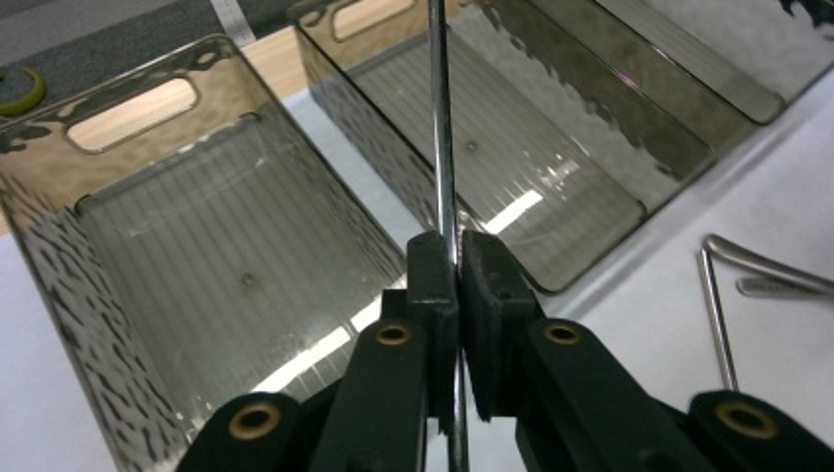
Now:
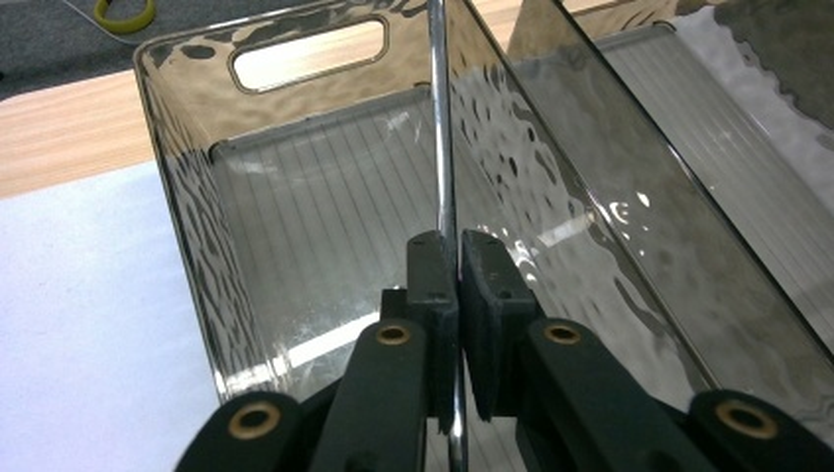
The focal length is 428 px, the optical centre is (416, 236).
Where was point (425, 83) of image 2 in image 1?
[249, 113]
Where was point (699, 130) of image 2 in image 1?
[475, 103]
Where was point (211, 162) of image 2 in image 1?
[78, 215]
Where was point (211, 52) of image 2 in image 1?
[44, 130]
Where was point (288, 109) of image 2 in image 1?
[136, 158]
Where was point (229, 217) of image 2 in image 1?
[101, 255]
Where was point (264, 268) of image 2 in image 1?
[136, 287]
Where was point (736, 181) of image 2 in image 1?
[506, 136]
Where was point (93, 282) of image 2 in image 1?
out of view
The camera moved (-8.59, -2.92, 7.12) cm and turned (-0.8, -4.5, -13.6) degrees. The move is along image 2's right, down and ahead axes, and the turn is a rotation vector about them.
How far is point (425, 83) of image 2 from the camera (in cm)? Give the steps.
Match in image 1: (249, 113)
Lens distortion: small
With the camera's turn undone = (249, 113) rotated by (0.8, 4.5, 13.6) degrees = (319, 78)
Parallax in x = 319 - 425 = -106 px
Pixels from centre = 319 - 416 = -97 px
Depth = (focal length · move right - pixels from centre · move ahead) / parallax = (428 · (-8.59) - (-97) · 7.12) / (-106) = (-3676.52 - (-690.64)) / (-106) = -2985.88 / (-106) = 28.2 cm
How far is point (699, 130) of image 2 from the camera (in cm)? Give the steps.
Match in image 1: (475, 103)
Lens distortion: small
With the camera's turn undone = (475, 103) rotated by (0.8, 4.5, 13.6) degrees = (541, 116)
Parallax in x = 541 - 699 = -158 px
Pixels from centre = 541 - 416 = 125 px
Depth = (focal length · move right - pixels from centre · move ahead) / parallax = (428 · (-8.59) - 125 · 7.12) / (-158) = (-3676.52 - 890) / (-158) = -4566.52 / (-158) = 28.9 cm
